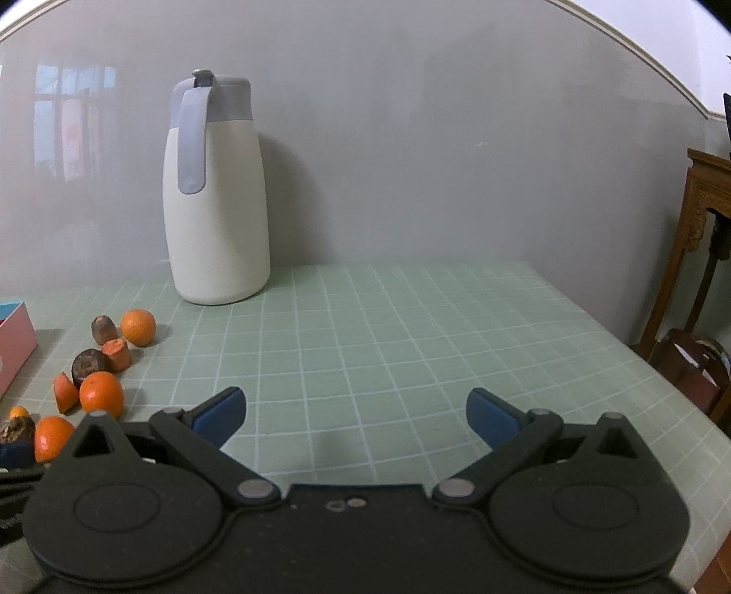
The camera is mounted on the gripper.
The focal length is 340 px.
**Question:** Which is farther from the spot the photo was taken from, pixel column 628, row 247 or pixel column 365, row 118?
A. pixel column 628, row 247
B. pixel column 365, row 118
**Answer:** A

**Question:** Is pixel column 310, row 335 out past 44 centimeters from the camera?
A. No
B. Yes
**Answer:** A

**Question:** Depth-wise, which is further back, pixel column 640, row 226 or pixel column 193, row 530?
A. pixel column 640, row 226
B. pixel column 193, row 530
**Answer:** A

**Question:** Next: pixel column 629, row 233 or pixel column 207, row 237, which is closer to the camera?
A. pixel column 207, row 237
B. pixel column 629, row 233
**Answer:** A

